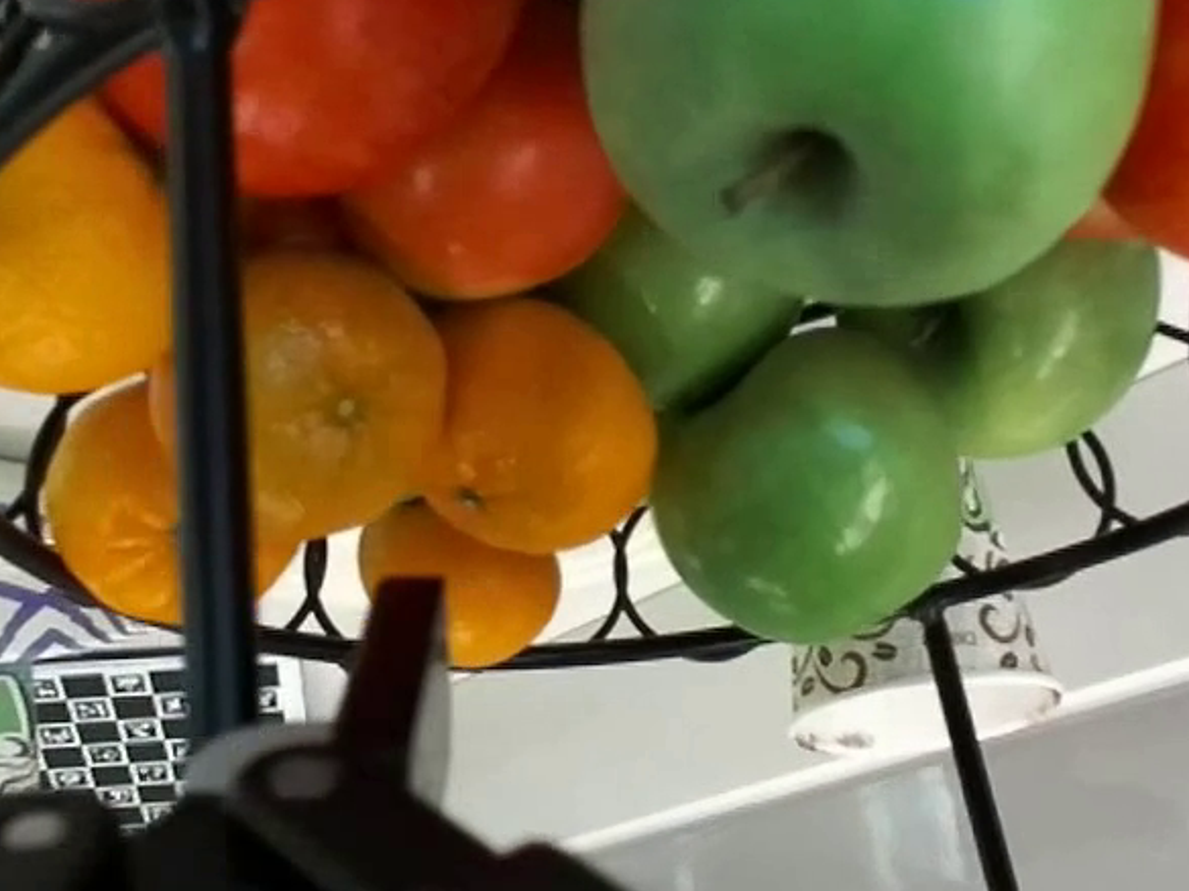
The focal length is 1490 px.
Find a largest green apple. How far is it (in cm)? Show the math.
Pixel: (872, 9)
Edges: (588, 85), (1148, 68)
Size in the image = sqrt((1148 - 588)^2 + (85 - 68)^2) = 560 px
Actual size: about 6.7 cm
Distance = focal length * actual size / size in the image = 1490 * 6.7 / 560 = 17.8 cm
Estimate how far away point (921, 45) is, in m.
0.164
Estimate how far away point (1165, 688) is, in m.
0.518
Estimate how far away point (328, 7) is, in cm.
21.3
